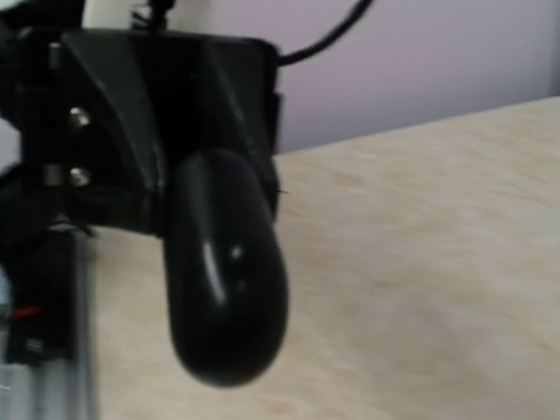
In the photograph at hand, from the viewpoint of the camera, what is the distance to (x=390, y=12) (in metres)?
0.772

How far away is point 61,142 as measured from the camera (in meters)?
0.208

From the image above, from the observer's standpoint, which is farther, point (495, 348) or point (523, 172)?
point (523, 172)

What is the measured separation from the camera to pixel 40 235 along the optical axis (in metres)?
0.536

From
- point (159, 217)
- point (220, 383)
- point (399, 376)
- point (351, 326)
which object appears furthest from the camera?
point (351, 326)

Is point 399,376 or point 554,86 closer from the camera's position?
point 399,376

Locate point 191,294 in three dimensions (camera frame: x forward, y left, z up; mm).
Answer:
(122, 18, -17)

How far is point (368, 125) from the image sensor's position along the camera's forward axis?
85.1 cm

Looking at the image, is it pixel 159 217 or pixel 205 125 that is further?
pixel 205 125

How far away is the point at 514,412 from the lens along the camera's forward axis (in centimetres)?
41.1

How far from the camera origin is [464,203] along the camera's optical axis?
641 mm

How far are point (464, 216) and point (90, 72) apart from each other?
512 mm

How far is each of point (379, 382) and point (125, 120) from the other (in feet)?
1.150

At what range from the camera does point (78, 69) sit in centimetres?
18.3

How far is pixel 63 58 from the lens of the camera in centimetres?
19.1

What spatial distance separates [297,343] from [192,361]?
0.385 m

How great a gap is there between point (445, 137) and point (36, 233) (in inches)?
20.24

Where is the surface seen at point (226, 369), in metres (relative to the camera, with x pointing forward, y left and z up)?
(0.121, 0.011, -0.033)

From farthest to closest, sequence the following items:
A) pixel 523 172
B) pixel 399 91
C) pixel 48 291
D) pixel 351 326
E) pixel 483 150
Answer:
pixel 399 91 → pixel 483 150 → pixel 523 172 → pixel 48 291 → pixel 351 326

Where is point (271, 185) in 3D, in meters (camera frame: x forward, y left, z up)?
(0.161, 0.002, 0.006)

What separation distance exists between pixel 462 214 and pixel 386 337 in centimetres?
19.8

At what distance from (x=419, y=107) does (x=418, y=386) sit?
51.1cm

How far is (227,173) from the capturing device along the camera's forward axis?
142mm
